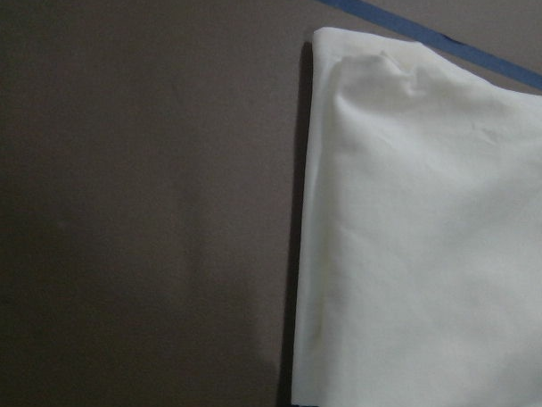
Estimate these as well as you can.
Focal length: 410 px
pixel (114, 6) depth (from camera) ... 6.8 inches
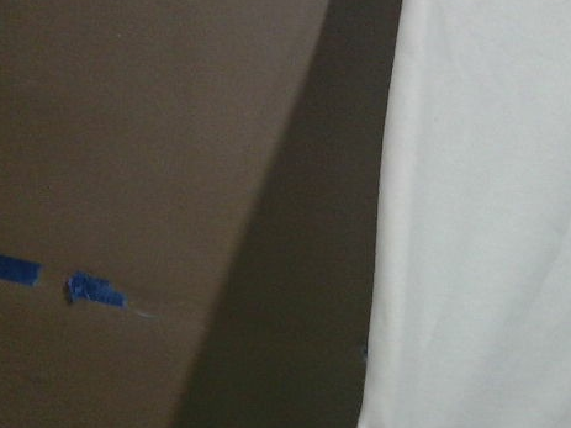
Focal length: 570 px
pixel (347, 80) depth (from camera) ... 10.6 inches
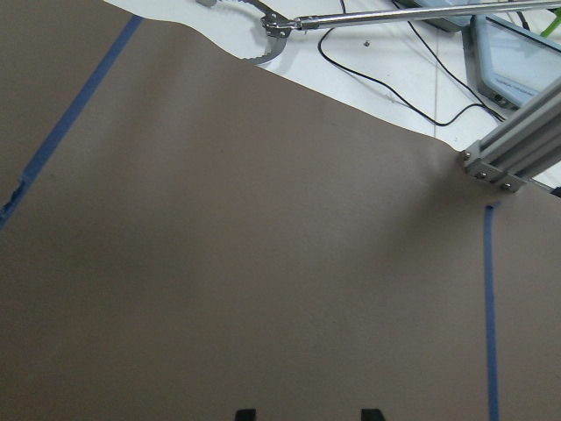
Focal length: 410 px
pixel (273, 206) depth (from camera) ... 14.2 inches
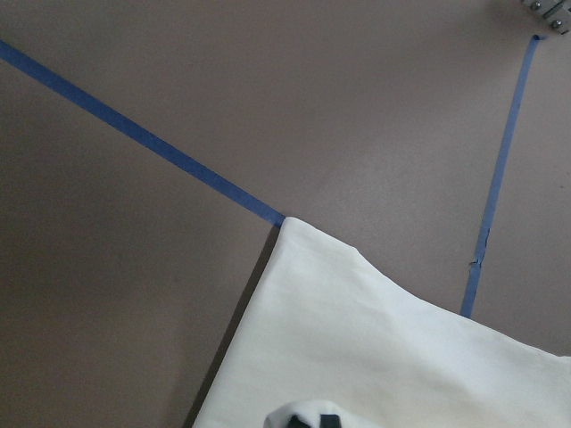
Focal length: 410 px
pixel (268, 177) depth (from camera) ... 11.2 inches
